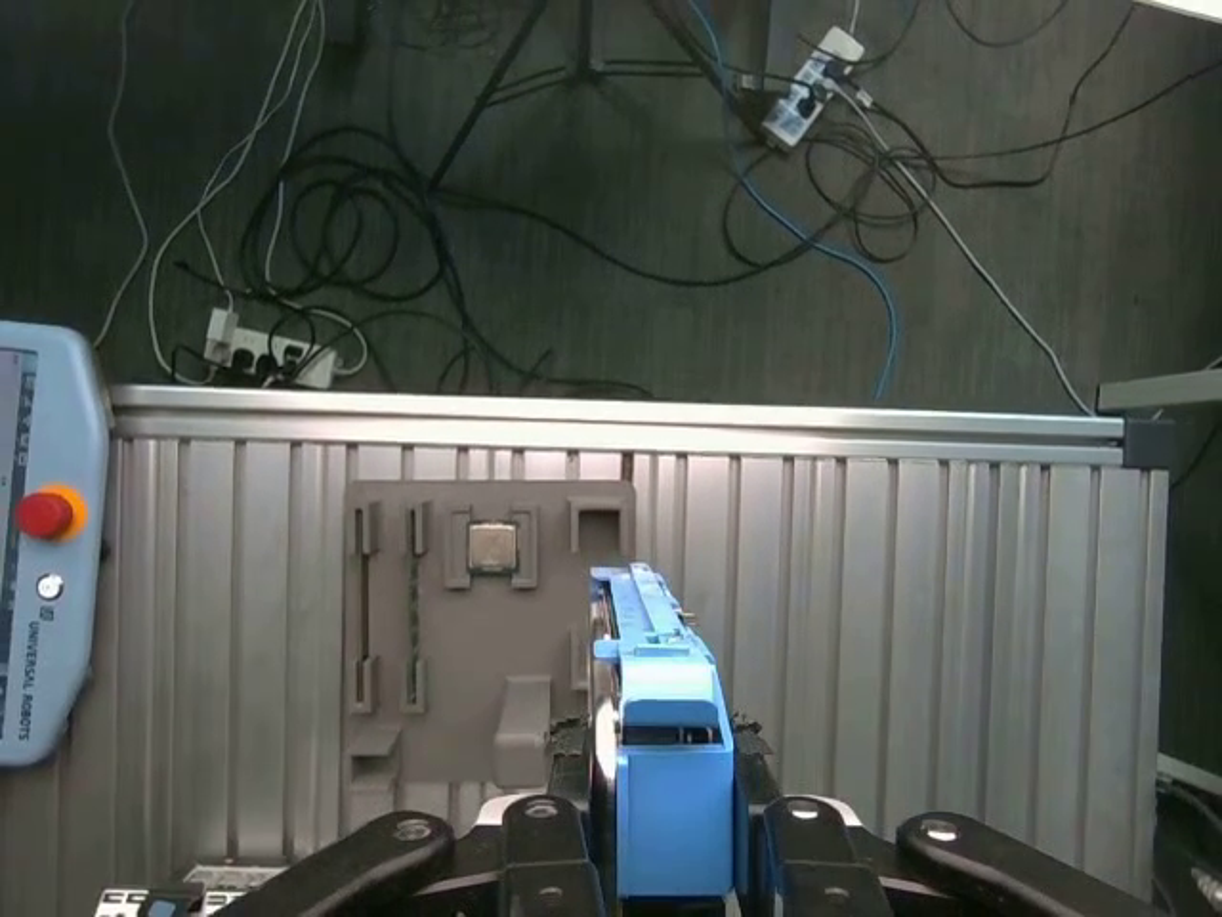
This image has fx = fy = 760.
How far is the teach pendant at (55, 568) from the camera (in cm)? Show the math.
Real span ≈ 28.3 cm
Edges: (55, 327), (55, 747)
Apparent span = 747 - 327 = 420 px
Depth = focal length * real span / apparent span = 760 * 28.3 / 420 = 51.2 cm
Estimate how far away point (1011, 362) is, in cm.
141.4
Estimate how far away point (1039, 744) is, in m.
0.57
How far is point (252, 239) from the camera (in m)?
1.35
